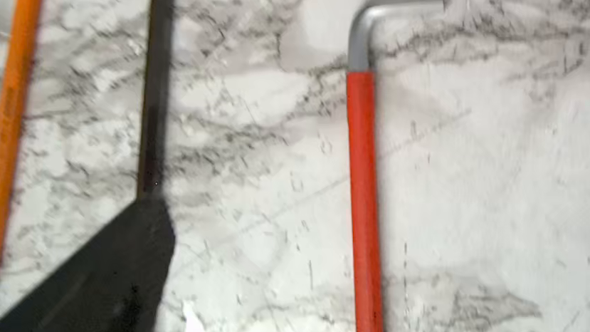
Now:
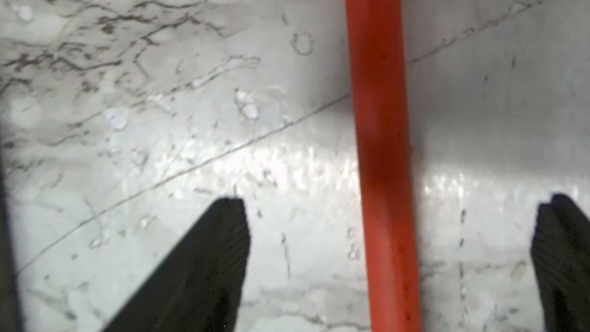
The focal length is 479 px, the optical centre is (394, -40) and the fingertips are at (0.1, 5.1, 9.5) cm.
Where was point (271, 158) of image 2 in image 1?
[306, 213]
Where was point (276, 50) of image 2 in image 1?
[313, 151]
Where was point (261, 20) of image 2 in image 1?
[307, 135]
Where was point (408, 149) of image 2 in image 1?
[377, 205]
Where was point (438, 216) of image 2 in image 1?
[392, 247]
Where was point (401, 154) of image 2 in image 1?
[372, 205]
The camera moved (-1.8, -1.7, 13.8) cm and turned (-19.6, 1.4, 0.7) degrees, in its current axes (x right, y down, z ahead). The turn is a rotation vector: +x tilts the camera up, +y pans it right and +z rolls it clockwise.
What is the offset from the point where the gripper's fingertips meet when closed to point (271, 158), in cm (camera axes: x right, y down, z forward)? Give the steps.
Match in image 1: (306, 213)
Lens distortion: small, but non-square pixels can throw off triangulation
Depth by eye ≈ 12.3 cm
Right of the camera ≈ -3.1 cm
Down from the camera ≈ 4.7 cm
From the fingertips = (right, down, depth) − fingertips = (-3.1, 4.7, 12.3) − (0.1, 5.1, 9.5) = (-3.2, -0.4, 2.8) cm
If I closed now, would that point be between the fingertips? no
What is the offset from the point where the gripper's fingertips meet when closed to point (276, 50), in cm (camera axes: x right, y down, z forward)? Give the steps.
Match in image 1: (313, 151)
Lens distortion: small, but non-square pixels can throw off triangulation
Depth by eye ≈ 12.0 cm
Right of the camera ≈ -2.9 cm
Down from the camera ≈ 2.1 cm
From the fingertips = (right, down, depth) − fingertips = (-2.9, 2.1, 12.0) − (0.1, 5.1, 9.5) = (-3.0, -3.0, 2.5) cm
If I closed now, would that point be between the fingertips? no
